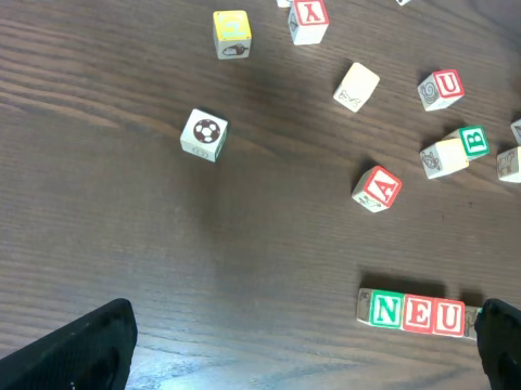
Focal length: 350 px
**How far should I advance the hand so its fingertips are level with the wooden cube at (352, 93)?**
27.7 centimeters

**If I'm the end effector, what's the offset to the J-marked block at (442, 88) from my fingertips?**
14.1 centimeters to the right, then 1.4 centimeters up, then 29.7 centimeters forward

**sideways + vertical offset from gripper axis to the wooden cube at (352, 93)**
4.7 centimeters to the right, then 1.1 centimeters up

